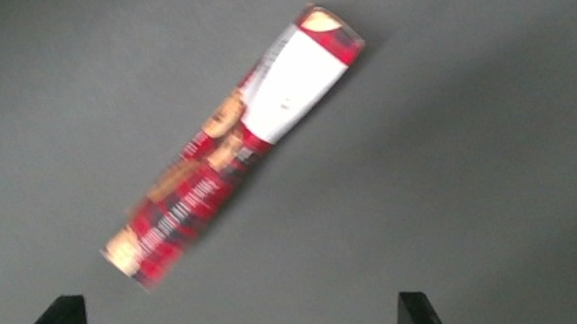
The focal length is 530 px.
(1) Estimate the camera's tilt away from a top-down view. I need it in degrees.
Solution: 14
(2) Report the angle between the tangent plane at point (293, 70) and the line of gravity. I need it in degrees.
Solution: 77
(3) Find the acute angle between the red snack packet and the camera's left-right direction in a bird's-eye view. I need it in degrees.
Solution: 49
